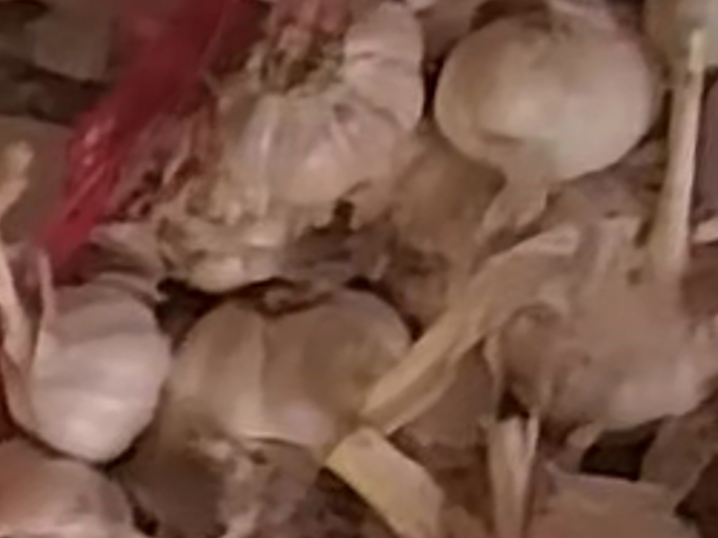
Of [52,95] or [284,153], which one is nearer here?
[284,153]

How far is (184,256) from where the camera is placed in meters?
0.42

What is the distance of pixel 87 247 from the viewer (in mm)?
421

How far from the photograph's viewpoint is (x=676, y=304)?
1.308 ft

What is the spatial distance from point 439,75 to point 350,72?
22 millimetres

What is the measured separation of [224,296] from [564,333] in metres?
0.08

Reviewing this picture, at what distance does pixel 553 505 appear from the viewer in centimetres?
37.0

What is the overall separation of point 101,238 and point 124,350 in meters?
0.03

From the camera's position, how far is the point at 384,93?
0.40 m

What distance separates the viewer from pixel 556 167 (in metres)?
0.40

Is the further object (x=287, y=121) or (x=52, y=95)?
(x=52, y=95)

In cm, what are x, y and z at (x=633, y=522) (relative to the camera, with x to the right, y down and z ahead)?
(5.2, 4.8, 36.6)

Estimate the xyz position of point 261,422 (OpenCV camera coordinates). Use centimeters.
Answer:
(-2.1, 3.2, 40.3)

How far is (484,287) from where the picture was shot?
0.39 meters

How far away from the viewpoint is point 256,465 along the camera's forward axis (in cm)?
40.2

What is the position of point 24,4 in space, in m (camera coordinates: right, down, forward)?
(-0.094, -0.075, 0.532)

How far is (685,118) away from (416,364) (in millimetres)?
73

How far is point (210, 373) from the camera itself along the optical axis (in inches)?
15.99

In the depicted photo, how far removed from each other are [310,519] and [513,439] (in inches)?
2.26

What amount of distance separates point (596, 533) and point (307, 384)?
7.4 cm
